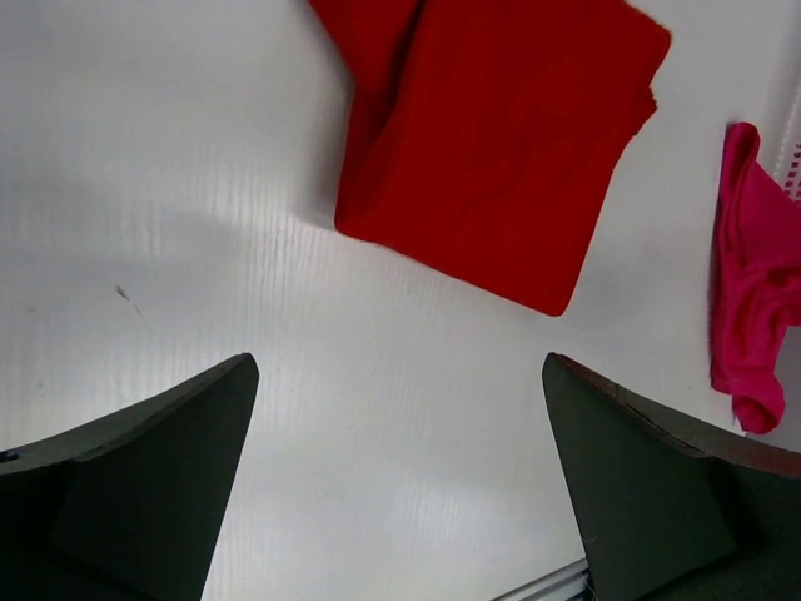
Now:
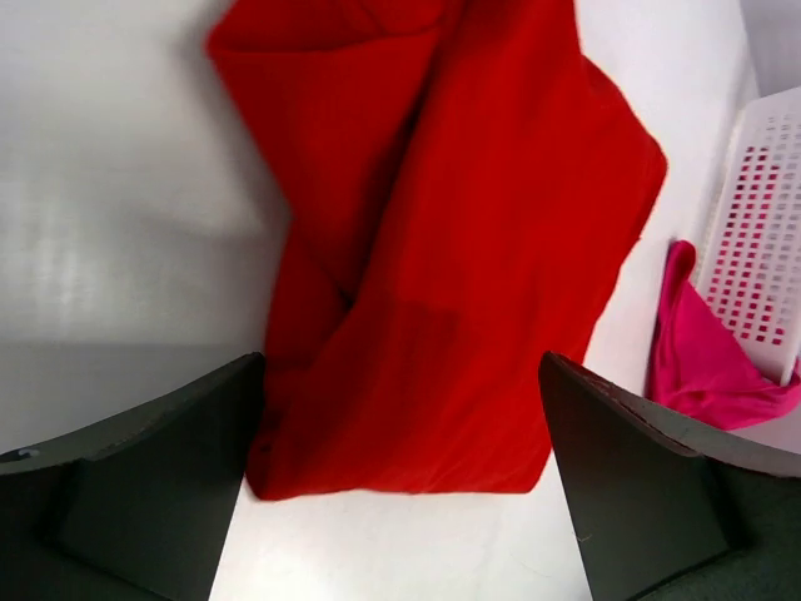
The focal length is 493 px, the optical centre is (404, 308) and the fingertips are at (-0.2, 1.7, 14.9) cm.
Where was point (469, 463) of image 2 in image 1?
[487, 263]
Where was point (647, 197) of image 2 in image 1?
[651, 63]
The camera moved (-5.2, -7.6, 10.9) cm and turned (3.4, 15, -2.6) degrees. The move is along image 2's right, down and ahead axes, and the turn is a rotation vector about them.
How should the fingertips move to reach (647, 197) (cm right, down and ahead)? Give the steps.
Match in image 1: (651, 63)
Lens distortion: small
With the camera's turn undone = (651, 63) rotated by (-3.4, -15, 2.6) degrees = (510, 125)
Parallax in x = 510 − 647 = -137 px
Pixels from centre = 510 − 404 = 106 px
Depth = (focal length × move right − pixels from centre × move ahead) / parallax = (493 × (-5.2) − 106 × 10.9) / (-137) = (-2563.6 − 1155.4) / (-137) = -3719 / (-137) = 27.1 cm
Right of the camera ≈ 13.6 cm
Down from the camera ≈ -6.2 cm
Offset = (right, down, depth) − fingertips = (13.6, -6.2, 27.1) − (-0.2, 1.7, 14.9) = (13.8, -7.9, 12.2) cm
Between the fingers? no
